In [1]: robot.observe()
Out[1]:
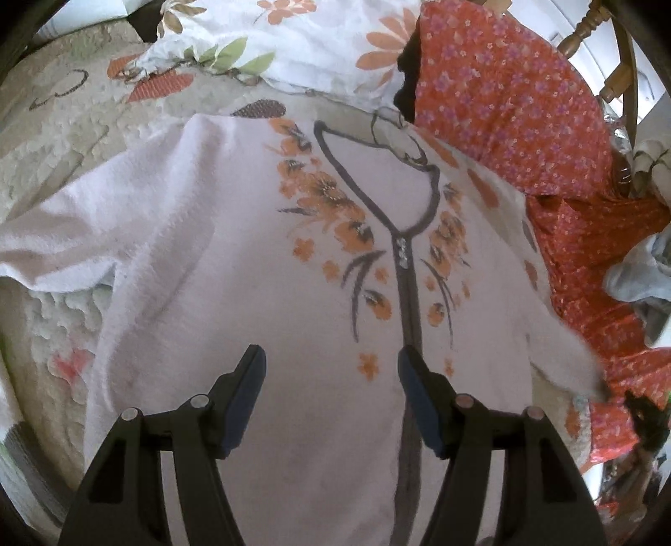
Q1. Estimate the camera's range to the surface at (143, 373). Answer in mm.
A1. 116 millimeters.

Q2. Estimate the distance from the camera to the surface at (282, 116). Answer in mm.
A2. 259 millimeters.

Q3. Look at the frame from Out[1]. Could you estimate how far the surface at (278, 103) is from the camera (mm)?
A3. 265 millimeters.

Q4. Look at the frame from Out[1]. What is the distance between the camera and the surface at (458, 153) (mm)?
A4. 437 millimeters.

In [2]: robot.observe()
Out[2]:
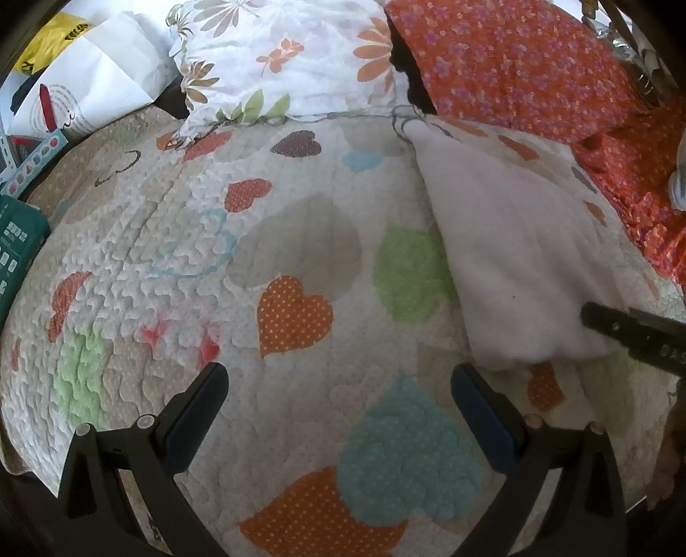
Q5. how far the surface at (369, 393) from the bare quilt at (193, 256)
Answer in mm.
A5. 190 millimeters.

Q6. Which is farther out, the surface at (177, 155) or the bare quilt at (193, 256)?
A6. The surface at (177, 155).

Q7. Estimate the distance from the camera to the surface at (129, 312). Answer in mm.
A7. 172 millimeters.

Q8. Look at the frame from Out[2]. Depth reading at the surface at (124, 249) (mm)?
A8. 216 millimeters.

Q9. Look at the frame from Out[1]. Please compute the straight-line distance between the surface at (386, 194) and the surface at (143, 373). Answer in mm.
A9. 270 millimeters.

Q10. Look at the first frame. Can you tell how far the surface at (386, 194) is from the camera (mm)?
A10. 263 millimeters.

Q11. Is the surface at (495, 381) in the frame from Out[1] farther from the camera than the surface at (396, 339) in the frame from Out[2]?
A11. Yep.

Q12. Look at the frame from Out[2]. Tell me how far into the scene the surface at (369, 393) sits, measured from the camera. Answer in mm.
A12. 144 millimeters.

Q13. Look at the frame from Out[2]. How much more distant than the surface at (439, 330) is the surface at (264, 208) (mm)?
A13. 84 millimeters.

